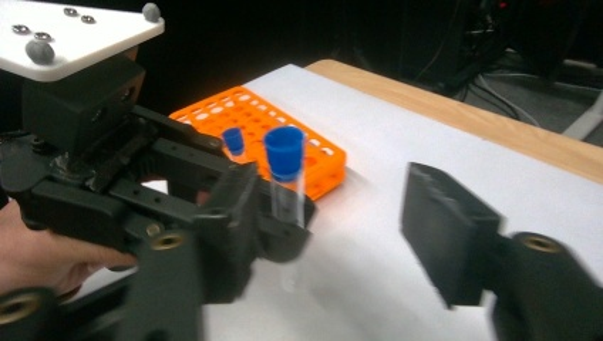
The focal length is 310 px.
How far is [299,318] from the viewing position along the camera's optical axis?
0.247 meters

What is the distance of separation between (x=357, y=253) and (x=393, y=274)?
0.036 metres

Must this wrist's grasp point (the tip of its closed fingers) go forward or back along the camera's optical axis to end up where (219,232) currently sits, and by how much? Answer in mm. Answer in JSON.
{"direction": "back", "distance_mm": 41}

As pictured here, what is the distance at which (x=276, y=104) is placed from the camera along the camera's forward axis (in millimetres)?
514

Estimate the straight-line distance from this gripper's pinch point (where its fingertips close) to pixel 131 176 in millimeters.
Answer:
104

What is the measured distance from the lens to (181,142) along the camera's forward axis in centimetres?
18.0

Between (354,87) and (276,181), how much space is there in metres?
0.476

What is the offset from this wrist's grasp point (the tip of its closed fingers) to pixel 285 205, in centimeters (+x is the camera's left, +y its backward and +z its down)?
(1.6, -2.5, 0.9)

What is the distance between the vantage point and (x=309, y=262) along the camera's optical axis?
0.937 feet

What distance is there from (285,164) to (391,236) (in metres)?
0.209

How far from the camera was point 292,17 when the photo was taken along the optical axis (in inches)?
54.50

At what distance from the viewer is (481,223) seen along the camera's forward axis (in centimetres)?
6.9

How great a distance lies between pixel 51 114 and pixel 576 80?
2.169 meters

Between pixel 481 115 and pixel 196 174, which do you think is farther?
pixel 481 115

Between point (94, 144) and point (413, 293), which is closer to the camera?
point (94, 144)

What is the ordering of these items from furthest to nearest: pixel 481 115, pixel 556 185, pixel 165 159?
pixel 481 115
pixel 556 185
pixel 165 159

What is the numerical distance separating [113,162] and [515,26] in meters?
2.147

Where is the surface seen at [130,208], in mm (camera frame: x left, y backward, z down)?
(74, -134, 17)

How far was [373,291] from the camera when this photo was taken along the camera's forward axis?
0.841 ft

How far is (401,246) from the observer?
28.6 centimetres

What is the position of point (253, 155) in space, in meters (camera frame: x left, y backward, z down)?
(0.052, -0.340, -0.016)

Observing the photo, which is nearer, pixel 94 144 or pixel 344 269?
pixel 94 144

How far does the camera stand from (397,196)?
332mm

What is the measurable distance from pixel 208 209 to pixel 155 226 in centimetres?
6.9

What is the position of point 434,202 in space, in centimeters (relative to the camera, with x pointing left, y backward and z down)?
(-3.6, -8.3, 0.9)

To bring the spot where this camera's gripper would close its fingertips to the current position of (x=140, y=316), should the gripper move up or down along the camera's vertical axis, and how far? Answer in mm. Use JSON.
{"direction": "down", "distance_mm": 17}

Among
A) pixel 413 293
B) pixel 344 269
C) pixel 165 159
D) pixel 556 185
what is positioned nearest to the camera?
pixel 165 159
